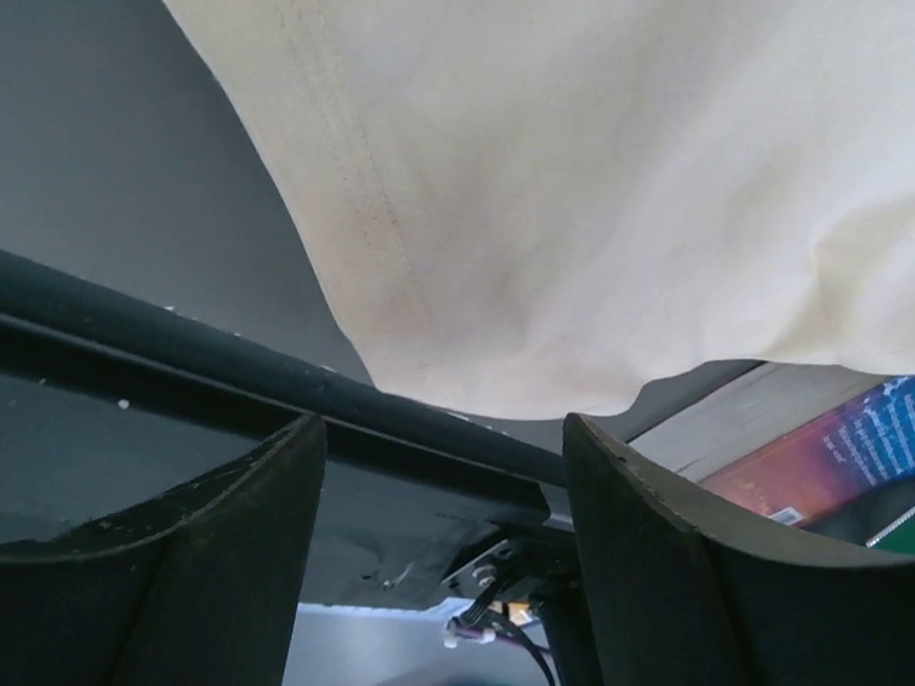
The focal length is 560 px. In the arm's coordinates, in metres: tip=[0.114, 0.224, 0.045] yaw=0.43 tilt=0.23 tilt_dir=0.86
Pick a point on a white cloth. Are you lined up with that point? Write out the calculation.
White cloth: pixel (561, 203)
Going straight down, the gripper lands at: (420, 334)
Error right in the picture ~ 0.039 m
Error up in the picture ~ 0.042 m
Picture right, in the arm's axes = (cos(yaw), sin(yaw)) = (cos(0.43), sin(0.43)) = (0.909, 0.417)
Picture up, in the arm's axes = (-sin(yaw), cos(yaw)) = (-0.417, 0.909)
Move = error right * picture right + error up * picture up = 0.039 * (0.909, 0.417) + 0.042 * (-0.417, 0.909) = (0.018, 0.054) m
Target = tip + move = (0.114, 0.224) + (0.018, 0.054) = (0.132, 0.278) m
Distance to move = sqrt(0.018**2 + 0.054**2) = 0.057 m
Lined up (within 0.02 m)? 0.057 >= 0.02, so no
